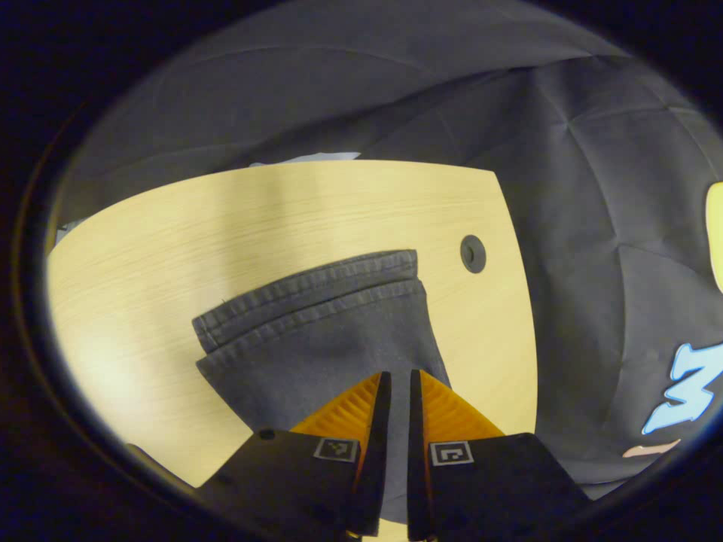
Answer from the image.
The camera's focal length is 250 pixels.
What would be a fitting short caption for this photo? Gripper over folded dark denim
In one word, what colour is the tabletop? Yellow
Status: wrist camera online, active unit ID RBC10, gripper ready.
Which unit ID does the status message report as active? The active unit ID is RBC10.
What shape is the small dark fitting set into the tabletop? Round
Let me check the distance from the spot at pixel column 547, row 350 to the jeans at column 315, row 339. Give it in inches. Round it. 27 inches
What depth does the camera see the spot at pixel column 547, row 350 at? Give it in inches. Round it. 20 inches
